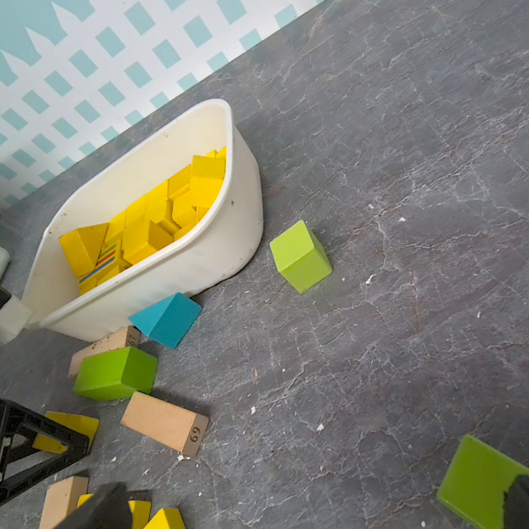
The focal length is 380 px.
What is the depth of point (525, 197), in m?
0.229
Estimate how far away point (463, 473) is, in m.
0.156
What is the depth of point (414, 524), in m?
0.182
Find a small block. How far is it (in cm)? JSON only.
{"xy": [116, 374], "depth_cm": 29.5}
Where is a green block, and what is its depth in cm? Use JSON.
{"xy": [300, 257], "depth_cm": 25.5}
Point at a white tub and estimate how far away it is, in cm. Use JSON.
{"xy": [214, 250], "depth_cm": 28.6}
